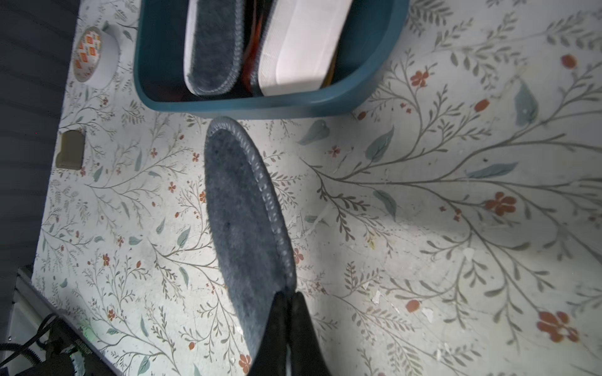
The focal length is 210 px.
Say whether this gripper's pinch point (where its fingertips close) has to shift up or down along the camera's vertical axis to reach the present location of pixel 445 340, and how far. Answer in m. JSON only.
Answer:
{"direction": "down", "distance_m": 0.057}

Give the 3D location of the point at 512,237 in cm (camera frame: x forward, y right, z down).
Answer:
(14.5, 15.2, 3.4)

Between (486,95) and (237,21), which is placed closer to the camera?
(486,95)

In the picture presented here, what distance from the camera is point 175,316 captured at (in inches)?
10.50

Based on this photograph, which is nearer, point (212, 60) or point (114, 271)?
point (212, 60)

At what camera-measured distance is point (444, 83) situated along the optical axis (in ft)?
0.547

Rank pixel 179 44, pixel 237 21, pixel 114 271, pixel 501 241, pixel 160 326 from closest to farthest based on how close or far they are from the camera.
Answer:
pixel 501 241, pixel 237 21, pixel 179 44, pixel 160 326, pixel 114 271

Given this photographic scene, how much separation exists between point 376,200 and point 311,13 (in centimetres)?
15.1

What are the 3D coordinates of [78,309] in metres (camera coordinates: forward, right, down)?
(0.354, -0.358, 0.197)

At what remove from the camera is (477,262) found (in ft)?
0.497

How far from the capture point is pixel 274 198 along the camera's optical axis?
0.300ft

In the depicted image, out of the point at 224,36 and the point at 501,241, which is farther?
the point at 224,36

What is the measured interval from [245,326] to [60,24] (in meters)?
0.715

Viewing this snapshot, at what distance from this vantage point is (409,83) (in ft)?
0.581

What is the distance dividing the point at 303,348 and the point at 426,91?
0.192 meters

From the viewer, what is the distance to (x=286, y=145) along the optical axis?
0.722 feet

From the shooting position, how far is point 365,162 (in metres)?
0.187

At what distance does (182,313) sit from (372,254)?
240 millimetres

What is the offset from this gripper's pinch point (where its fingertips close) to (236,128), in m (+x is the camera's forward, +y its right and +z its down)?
(0.005, -0.027, -0.075)

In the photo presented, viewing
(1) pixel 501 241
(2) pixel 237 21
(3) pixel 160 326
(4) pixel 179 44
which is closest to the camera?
(1) pixel 501 241

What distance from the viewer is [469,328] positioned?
0.494 feet

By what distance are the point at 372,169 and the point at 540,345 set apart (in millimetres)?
149

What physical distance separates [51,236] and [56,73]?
1.113 ft

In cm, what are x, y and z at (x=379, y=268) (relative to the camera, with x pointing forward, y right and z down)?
(17.6, 7.4, 6.6)

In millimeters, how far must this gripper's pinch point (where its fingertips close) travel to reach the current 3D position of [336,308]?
114

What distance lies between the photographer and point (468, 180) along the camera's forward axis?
0.157 m

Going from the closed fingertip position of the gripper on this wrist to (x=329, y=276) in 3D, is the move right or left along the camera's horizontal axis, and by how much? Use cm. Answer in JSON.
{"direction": "right", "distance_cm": 3.4}
